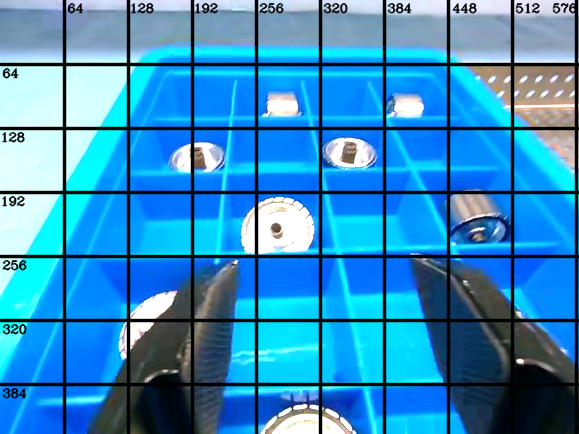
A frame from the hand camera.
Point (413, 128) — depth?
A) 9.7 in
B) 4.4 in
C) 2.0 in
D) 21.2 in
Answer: A) 9.7 in
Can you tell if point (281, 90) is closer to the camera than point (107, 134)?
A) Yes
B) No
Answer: B) No
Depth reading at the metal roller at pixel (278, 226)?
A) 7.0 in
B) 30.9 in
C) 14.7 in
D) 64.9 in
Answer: A) 7.0 in
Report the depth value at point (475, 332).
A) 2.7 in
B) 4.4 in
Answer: A) 2.7 in
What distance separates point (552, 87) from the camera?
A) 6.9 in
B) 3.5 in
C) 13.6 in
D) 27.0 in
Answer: C) 13.6 in
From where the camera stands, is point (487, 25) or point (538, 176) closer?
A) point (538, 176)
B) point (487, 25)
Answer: A) point (538, 176)
